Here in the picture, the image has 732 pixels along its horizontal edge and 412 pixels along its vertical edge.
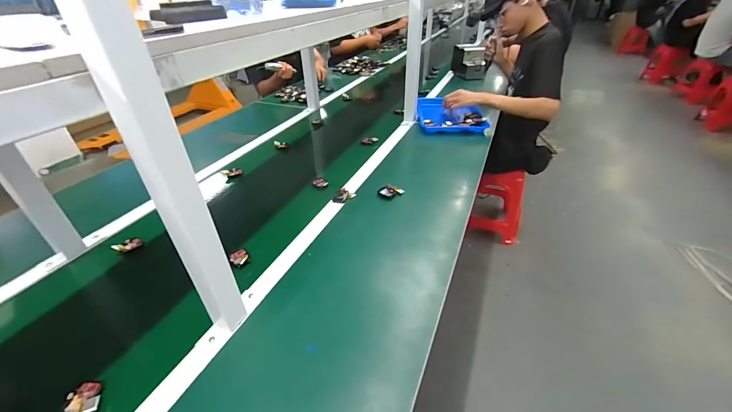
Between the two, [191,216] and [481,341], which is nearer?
[191,216]

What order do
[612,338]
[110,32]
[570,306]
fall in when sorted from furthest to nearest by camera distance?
[570,306] → [612,338] → [110,32]

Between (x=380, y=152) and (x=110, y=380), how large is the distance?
2.578ft

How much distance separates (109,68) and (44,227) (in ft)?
1.719

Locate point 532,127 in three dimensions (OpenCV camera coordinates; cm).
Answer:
(66.4, -31.2, 128.2)

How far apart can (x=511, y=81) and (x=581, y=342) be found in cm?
110.4

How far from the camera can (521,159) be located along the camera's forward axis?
140.2 centimetres

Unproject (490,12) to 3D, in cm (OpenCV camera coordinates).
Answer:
(46.7, -72.6, 120.5)

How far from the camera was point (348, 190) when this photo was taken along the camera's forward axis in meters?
0.826

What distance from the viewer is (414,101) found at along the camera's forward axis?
1147 millimetres

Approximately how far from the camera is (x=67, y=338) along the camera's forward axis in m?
0.699

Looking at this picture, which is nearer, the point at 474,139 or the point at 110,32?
the point at 110,32

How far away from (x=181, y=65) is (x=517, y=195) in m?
1.381

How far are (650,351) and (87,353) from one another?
1.740 m

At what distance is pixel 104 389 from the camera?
17.99 inches

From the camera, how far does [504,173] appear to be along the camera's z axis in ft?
4.939

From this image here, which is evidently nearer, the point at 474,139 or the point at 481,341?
the point at 474,139

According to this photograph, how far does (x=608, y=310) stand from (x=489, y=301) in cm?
46.2

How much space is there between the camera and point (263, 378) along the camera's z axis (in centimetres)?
52.1

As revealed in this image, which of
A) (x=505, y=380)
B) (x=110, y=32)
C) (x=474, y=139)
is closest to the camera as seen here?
(x=110, y=32)

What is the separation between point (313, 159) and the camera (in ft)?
4.810

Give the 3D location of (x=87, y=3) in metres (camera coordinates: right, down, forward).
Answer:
(-0.226, -0.164, 0.260)

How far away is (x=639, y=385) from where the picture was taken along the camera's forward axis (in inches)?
46.42
